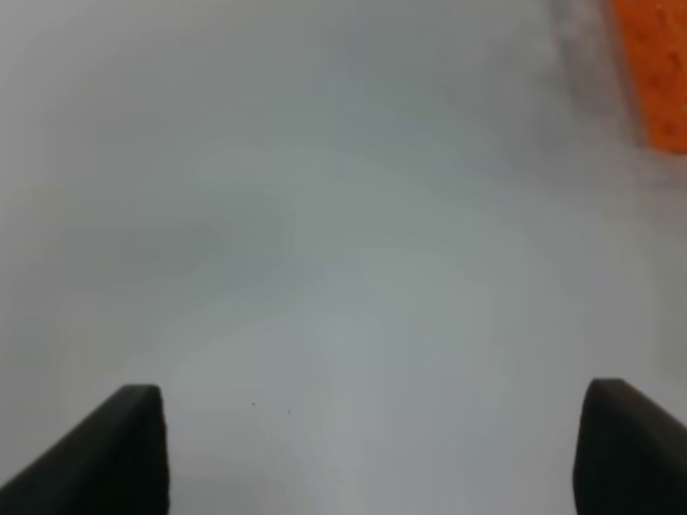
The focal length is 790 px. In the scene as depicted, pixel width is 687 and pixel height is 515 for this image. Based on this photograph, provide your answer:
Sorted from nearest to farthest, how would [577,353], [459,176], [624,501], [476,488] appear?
[624,501] < [476,488] < [577,353] < [459,176]

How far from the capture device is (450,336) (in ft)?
1.274

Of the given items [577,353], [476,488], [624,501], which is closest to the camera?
[624,501]

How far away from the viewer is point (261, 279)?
399 mm

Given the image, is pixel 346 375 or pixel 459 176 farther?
pixel 459 176

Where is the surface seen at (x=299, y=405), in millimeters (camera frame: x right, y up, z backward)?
(-20, -68, -368)

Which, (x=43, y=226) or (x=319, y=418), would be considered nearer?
(x=319, y=418)

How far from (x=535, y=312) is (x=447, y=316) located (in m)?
0.044

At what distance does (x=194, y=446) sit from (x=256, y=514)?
4.1 centimetres

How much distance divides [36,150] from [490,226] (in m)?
0.248

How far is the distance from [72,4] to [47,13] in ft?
0.052

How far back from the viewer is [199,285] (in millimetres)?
397

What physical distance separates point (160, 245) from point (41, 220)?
0.063m

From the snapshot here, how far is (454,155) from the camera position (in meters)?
0.442

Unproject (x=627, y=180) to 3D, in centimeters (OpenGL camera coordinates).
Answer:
(15.6, 4.3, -43.8)

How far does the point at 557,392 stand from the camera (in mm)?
376

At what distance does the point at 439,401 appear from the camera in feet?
1.219

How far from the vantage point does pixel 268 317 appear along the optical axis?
0.389 meters

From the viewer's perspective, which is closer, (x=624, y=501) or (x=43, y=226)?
(x=624, y=501)

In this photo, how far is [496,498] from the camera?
35.1 centimetres

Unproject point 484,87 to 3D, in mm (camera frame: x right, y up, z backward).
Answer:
(83, 101, -468)

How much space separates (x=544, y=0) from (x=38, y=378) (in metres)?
0.370

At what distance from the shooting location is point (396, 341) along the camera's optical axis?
0.386m
